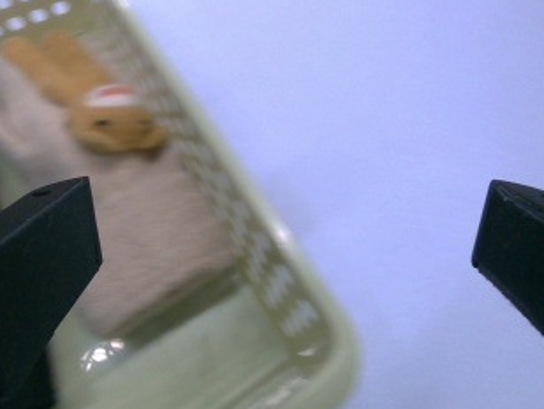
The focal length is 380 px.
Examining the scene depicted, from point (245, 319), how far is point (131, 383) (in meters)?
0.062

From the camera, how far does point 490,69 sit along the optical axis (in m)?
0.287

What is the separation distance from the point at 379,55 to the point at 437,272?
0.164m

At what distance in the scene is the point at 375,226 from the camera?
22.6cm

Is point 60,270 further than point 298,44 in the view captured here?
No

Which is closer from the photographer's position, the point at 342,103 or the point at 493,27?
the point at 342,103

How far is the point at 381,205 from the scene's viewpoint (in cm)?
23.2

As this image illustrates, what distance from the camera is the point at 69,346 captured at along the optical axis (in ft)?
0.608

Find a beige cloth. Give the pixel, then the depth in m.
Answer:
[145,228], 0.193 m

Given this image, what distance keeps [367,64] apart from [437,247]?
142 mm

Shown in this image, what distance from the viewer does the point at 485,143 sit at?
257mm

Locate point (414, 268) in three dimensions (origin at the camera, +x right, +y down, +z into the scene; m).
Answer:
(0.080, 0.036, 0.217)

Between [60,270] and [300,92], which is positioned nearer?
[60,270]

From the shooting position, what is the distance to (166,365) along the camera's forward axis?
7.24 inches

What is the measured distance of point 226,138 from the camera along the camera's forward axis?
0.244m

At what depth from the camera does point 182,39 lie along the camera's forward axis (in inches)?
10.90

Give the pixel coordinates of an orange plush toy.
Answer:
(95, 96)

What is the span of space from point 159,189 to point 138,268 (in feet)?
0.139

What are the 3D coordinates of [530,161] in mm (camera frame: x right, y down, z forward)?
(170, -28, 253)
